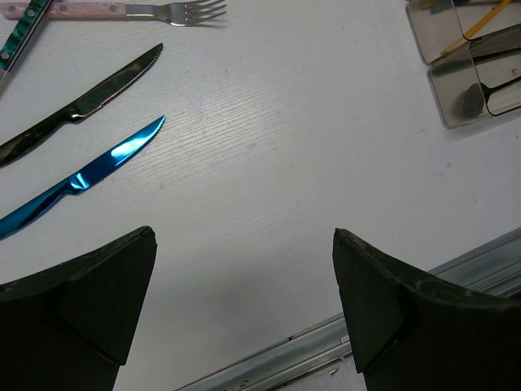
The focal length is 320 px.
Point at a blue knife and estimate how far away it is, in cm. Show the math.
Position in the image: (111, 160)
Edge pixels: (77, 171), (88, 188)
Size in pixels = sqrt((88 - 77)^2 + (188 - 171)^2) = 20 px
True size ≈ 2.0 cm
Depth = focal length * true size / size in pixels = 320 * 2.0 / 20 = 32.0 cm
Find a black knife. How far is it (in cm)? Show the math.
Position in the image: (116, 83)
Edge pixels: (77, 99), (88, 116)
Size in pixels = sqrt((88 - 77)^2 + (116 - 99)^2) = 20 px
True size ≈ 2.0 cm
Depth = focal length * true size / size in pixels = 320 * 2.0 / 20 = 32.0 cm
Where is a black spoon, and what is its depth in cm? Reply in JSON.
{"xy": [475, 102], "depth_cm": 32.6}
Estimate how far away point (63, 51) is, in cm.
31.4
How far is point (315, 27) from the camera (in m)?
0.352
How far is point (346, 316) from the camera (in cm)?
12.6
